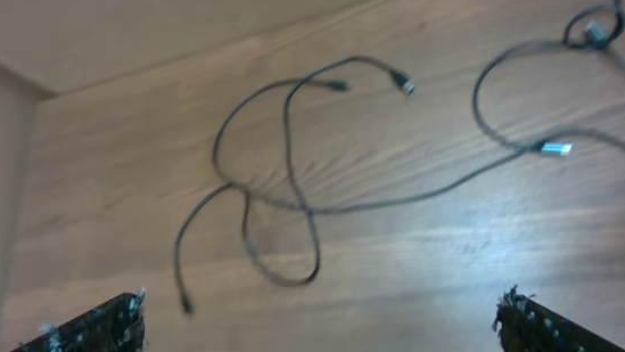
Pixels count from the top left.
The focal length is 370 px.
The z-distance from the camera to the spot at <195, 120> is 622 mm.
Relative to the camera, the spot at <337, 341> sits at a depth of 447 mm.
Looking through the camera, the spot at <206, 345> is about 495 mm away.
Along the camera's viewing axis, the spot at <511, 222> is 428 mm out.
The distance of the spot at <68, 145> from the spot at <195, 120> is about 271 mm.
